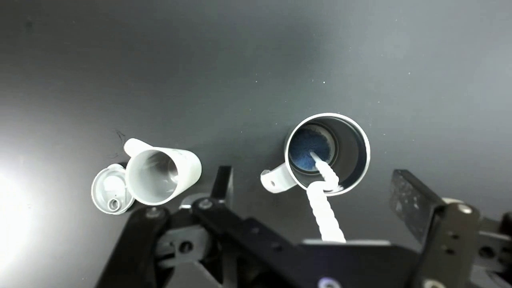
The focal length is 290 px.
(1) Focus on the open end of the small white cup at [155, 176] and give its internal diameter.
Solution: 7.7 cm
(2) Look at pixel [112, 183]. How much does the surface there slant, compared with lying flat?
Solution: 3°
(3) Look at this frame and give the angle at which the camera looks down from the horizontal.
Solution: 84°
